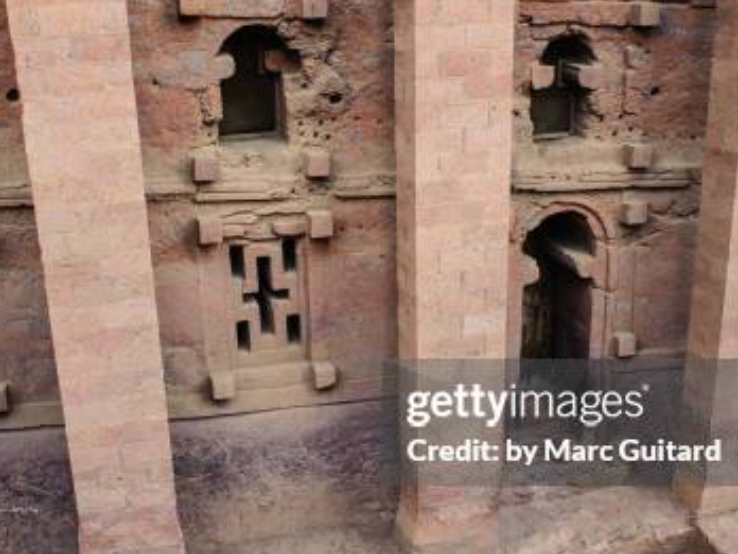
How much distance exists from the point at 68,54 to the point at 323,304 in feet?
9.31

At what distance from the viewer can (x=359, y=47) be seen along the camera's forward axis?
6.59 m

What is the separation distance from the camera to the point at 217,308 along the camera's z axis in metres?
6.75

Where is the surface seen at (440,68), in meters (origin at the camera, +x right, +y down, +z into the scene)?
(0.47, -1.41, 6.03)

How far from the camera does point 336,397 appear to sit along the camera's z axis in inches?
285

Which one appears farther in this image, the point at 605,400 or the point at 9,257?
the point at 605,400

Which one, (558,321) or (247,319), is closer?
(247,319)

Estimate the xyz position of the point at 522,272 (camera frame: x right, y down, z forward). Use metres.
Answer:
(1.28, -0.04, 7.56)

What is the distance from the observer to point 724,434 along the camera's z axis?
7.75 metres

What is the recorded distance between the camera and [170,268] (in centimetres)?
654

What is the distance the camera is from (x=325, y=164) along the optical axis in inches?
260

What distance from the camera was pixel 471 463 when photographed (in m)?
6.99

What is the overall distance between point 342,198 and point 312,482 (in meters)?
2.42

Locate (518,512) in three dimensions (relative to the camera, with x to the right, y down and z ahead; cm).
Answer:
(129, 206, 783)

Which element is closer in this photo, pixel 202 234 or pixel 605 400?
pixel 202 234

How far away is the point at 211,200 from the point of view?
21.2ft

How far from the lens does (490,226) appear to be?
255 inches

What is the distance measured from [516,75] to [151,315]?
11.5 feet

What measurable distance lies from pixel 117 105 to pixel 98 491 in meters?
2.75

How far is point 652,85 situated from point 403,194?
2.58 meters

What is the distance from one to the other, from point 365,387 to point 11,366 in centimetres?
286
